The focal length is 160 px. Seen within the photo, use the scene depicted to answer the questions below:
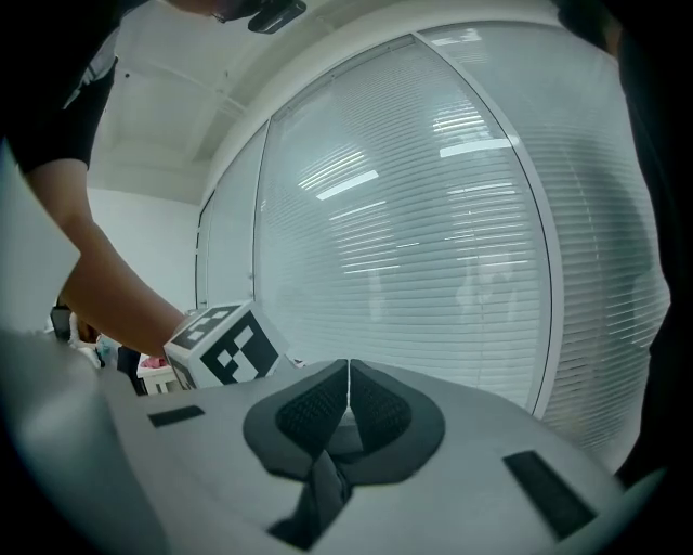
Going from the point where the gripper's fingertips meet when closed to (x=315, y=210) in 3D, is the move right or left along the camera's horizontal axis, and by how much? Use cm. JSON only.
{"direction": "left", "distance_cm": 11.2}

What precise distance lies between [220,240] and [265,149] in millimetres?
814

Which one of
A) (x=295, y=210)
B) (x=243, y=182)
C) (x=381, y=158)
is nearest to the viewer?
(x=381, y=158)

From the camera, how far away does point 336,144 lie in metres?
0.546

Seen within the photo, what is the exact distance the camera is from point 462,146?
31.7 centimetres

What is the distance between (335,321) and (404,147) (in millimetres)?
594

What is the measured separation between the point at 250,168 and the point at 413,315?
4.324 ft

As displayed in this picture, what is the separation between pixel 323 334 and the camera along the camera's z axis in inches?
21.93

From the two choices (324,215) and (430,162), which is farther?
(324,215)

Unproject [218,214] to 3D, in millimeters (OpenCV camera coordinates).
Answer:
(-1222, -597, 1260)

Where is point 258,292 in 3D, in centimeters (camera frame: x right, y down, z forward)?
(-45.9, 7.8, 78.2)

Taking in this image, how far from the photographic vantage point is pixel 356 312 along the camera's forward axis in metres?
0.489

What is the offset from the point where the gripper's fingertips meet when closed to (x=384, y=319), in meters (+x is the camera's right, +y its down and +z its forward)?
(0.113, 0.065, 0.337)

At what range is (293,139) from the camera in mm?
696

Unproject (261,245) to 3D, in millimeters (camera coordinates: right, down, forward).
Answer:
(-439, -161, 776)

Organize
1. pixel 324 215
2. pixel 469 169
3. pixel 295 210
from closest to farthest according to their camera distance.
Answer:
pixel 469 169
pixel 324 215
pixel 295 210

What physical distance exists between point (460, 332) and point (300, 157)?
90.6 centimetres

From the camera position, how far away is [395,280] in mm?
430

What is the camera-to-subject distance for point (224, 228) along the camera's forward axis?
43.63 inches

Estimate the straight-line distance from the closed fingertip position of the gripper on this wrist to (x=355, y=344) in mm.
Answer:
415

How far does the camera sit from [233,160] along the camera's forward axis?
1201 mm

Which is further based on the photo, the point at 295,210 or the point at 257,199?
the point at 257,199

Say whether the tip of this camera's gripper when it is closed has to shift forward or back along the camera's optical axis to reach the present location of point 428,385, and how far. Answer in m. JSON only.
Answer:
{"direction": "back", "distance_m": 0.040}

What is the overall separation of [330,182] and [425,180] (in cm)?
33.1

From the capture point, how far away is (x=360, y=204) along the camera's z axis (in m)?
0.489

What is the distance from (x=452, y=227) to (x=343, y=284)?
1.135ft

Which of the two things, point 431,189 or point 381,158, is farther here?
point 381,158
